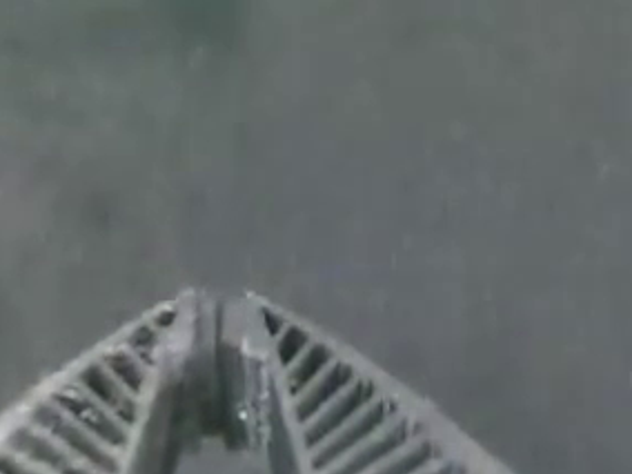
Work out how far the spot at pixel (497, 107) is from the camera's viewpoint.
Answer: Approximately 21 centimeters
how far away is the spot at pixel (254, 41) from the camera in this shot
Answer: Approximately 21 centimeters
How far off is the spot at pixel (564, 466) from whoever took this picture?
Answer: Approximately 18 centimeters
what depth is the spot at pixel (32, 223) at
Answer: Approximately 19 centimeters
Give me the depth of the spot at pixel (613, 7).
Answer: Approximately 23 centimeters
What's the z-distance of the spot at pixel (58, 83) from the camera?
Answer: Approximately 20 centimeters
